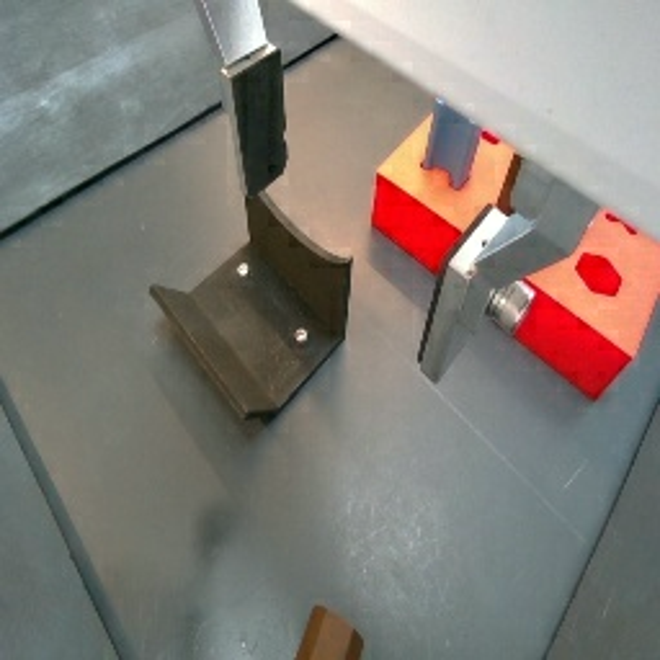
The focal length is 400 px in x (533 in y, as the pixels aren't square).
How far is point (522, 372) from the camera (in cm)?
33.2
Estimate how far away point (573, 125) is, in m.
0.06
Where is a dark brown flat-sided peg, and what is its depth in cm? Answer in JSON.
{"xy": [328, 635], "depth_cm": 22.0}
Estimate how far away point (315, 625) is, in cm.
22.6
